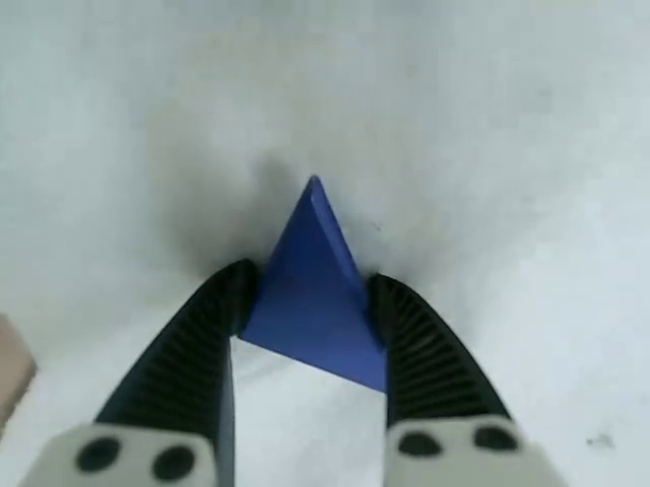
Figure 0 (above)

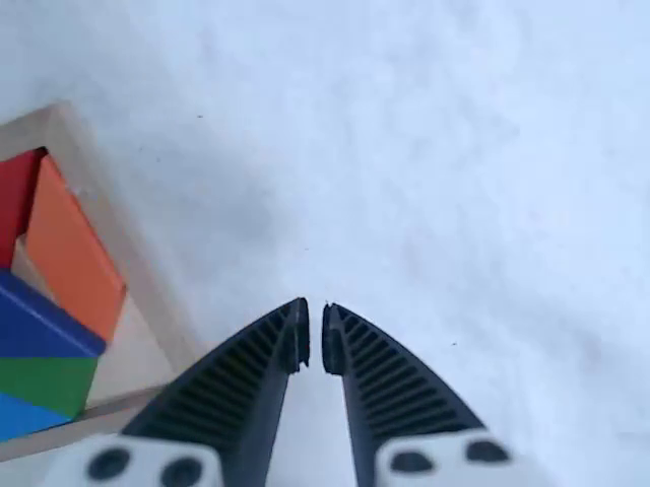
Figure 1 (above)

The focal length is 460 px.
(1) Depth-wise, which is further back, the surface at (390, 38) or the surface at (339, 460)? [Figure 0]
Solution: the surface at (339, 460)
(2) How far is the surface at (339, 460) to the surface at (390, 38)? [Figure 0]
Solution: 133 mm
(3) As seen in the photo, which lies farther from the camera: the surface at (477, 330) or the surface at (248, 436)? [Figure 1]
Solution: the surface at (477, 330)
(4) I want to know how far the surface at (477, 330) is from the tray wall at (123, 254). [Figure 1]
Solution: 136 mm
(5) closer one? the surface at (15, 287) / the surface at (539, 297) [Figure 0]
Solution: the surface at (15, 287)
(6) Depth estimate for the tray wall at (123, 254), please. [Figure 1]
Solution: 168 mm
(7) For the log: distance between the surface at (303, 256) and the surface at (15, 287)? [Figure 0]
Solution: 68 mm
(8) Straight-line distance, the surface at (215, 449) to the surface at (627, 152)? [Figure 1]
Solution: 148 mm
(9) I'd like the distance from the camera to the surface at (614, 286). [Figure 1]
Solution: 166 mm
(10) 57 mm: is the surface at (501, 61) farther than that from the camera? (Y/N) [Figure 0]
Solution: Y
